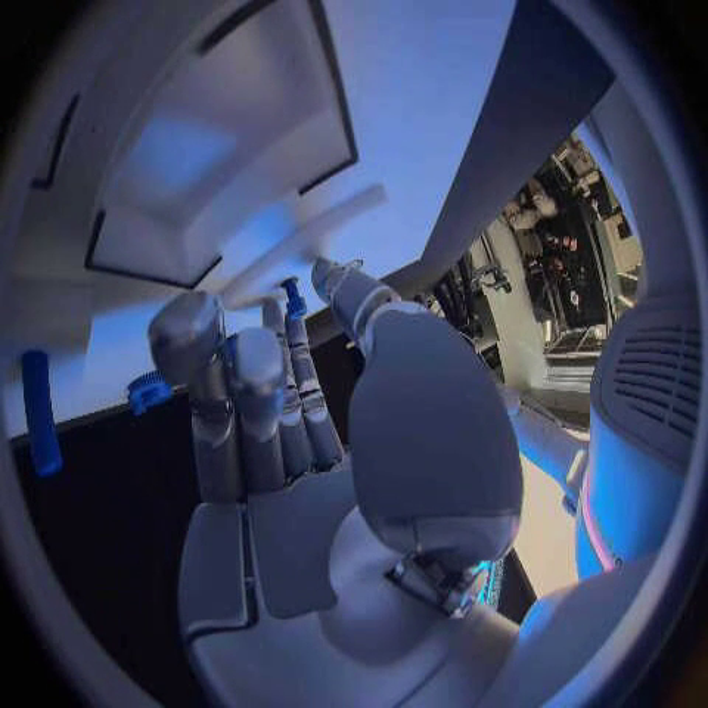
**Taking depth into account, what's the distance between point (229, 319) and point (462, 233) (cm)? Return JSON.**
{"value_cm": 26.7}

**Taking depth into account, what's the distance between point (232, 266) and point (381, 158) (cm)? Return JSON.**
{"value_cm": 8.2}

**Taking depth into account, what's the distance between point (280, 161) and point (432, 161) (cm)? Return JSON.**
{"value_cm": 8.3}

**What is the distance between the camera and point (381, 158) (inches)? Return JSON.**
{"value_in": 2.7}

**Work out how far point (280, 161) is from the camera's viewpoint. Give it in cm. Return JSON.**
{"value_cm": 3.8}

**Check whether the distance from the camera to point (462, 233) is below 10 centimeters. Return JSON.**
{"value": false}

